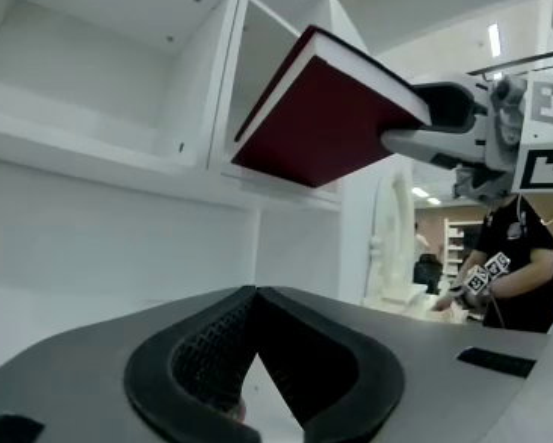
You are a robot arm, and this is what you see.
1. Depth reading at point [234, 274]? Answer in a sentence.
Relative to the camera, point [234, 274] sits at a depth of 56.3 centimetres.
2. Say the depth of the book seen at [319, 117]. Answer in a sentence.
The photo places the book seen at [319, 117] at a depth of 19.7 centimetres.
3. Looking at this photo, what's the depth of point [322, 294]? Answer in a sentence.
Point [322, 294] lies at roughly 45.7 centimetres from the camera.
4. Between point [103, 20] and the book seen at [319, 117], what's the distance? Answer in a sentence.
The straight-line distance between point [103, 20] and the book seen at [319, 117] is 47.5 centimetres.
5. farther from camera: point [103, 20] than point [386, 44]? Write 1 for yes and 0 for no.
0
